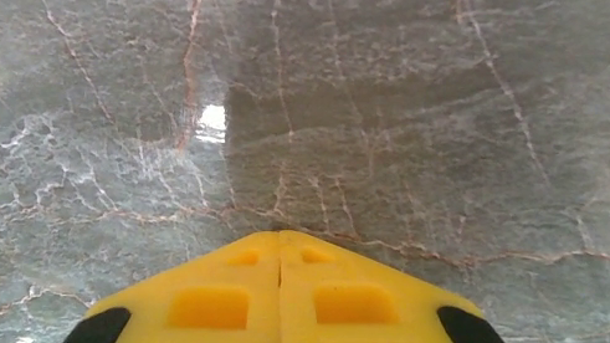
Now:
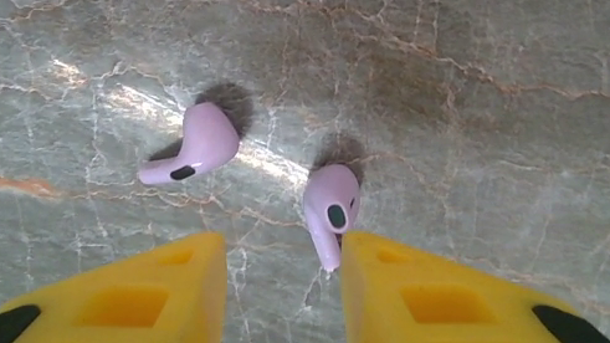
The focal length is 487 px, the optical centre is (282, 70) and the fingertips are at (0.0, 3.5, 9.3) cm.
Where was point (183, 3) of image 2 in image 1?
[65, 226]
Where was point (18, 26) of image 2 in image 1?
out of view
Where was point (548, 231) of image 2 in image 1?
out of view
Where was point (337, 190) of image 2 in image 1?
out of view
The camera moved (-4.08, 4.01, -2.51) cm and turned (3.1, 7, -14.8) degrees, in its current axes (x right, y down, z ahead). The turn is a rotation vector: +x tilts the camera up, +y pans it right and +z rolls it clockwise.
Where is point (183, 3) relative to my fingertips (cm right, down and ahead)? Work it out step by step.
Same point in image 1: (65, 226)
Lens distortion: small
With the camera's turn undone = (65, 226) rotated by (-3.1, -7, 14.8) degrees = (-55, 193)
Disparity in x = -55 − 183 = -238 px
Pixels from centre = -55 − 282 = -337 px
Depth = (focal length × move right − pixels from centre × move ahead) / disparity = (487 × (-4.08) − (-337) × (-2.51)) / (-238) = (-1986.96 − 845.87) / (-238) = -2832.83 / (-238) = 11.9 cm
Right of the camera = (x − centre x) × depth / focal length = (183 − 282) × 11.9 / 487 = -2.4 cm
Down from the camera = (y − centre y) × depth / focal length = (3 − 70) × 11.9 / 487 = -1.6 cm
Offset = (right, down, depth) − fingertips = (-2.4, -1.6, 11.9) − (0.0, 3.5, 9.3) = (-2.4, -5.1, 2.6) cm
Between the fingers? no
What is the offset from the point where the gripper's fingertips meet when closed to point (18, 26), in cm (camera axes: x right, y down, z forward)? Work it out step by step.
Same point in image 1: out of view, so can't triangulate
Depth ≈ 12.9 cm
Right of the camera = (x − centre x) × depth / focal length = (18 − 282) × 12.9 / 487 = -7.0 cm
Down from the camera = (y − centre y) × depth / focal length = (26 − 70) × 12.9 / 487 = -1.2 cm
Offset = (right, down, depth) − fingertips = (-7.0, -1.2, 12.9) − (0.0, 3.5, 9.3) = (-7.0, -4.7, 3.6) cm
Between the fingers? no
